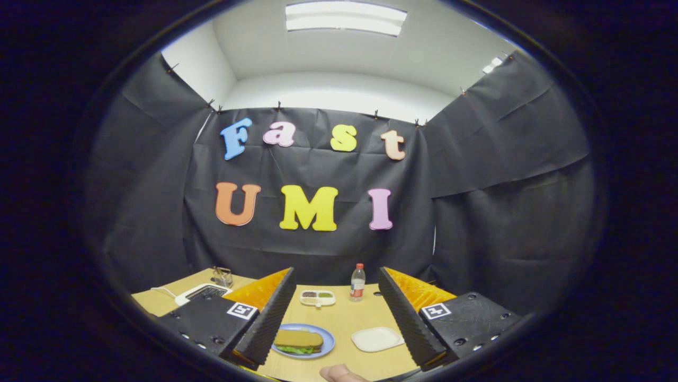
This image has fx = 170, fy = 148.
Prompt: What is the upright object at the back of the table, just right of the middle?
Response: It is a clear plastic bottle with a red cap.

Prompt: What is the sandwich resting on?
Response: A blue plate.

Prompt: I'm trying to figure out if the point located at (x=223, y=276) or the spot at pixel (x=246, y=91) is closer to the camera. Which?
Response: point located at (x=223, y=276)

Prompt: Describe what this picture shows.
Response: A fisheye view shows two black and orange gripper jaws over a wooden table with food and dishes, in front of black curtains with colorful letters spelling "Fast UMI".

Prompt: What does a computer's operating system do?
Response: It manages the computer's hardware and lets other programs run.

